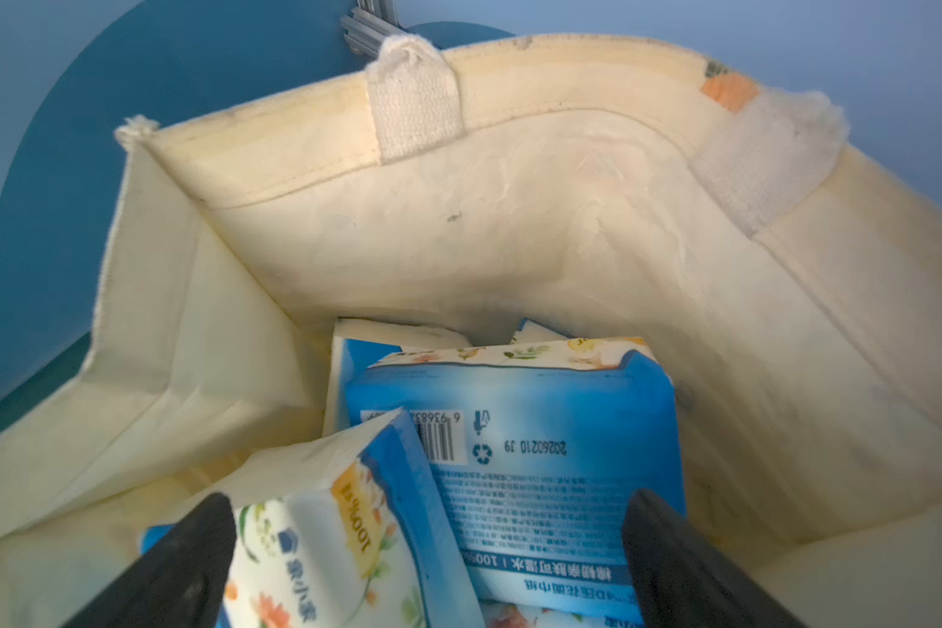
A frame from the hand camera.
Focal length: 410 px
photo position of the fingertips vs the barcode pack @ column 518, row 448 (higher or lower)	Lower
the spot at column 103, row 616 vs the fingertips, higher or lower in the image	Lower
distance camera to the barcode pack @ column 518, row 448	6.0 inches
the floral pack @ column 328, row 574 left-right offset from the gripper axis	Left: 1.0 inches
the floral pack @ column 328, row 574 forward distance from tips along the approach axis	0.2 inches
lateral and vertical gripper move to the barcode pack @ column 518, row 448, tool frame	Right: 1.5 inches, down: 1.1 inches
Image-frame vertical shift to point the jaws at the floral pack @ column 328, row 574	Down
